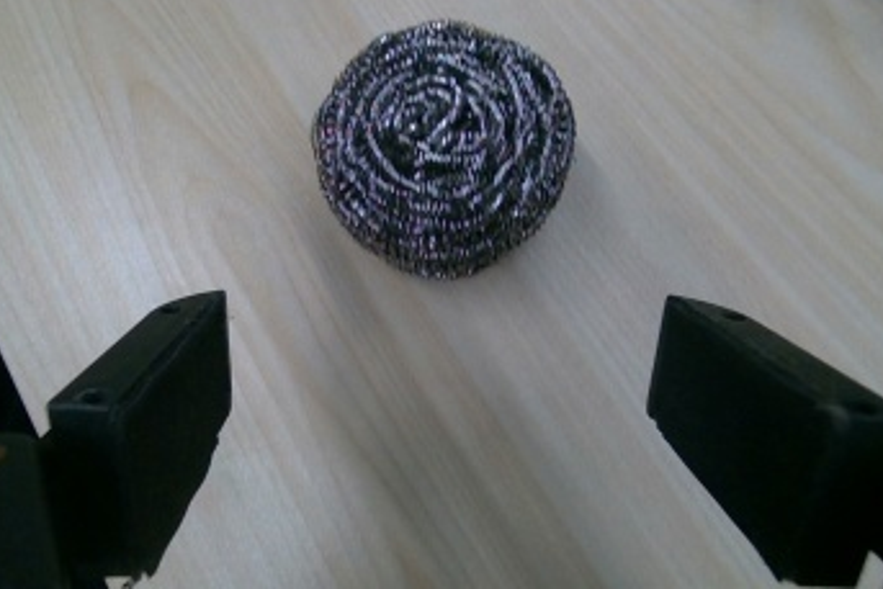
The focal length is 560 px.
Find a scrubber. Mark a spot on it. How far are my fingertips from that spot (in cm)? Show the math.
Where the fingertips would meet: pixel (429, 312), depth ≈ 11.2 cm
Scrubber: pixel (441, 147), depth ≈ 12.0 cm
Forward = object depth - fingertip depth = 12.0 - 11.2 = 0.8 cm
Right of the fingertips ≈ 0.3 cm
Down from the fingertips ≈ -3.5 cm
Straight-line distance = sqrt(forward^2 + right^2 + down^2) = sqrt(0.8^2 + 0.3^2 + (-3.5)^2) = 3.6 cm
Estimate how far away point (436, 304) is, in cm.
15.2
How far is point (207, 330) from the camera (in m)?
0.086
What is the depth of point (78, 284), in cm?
15.7
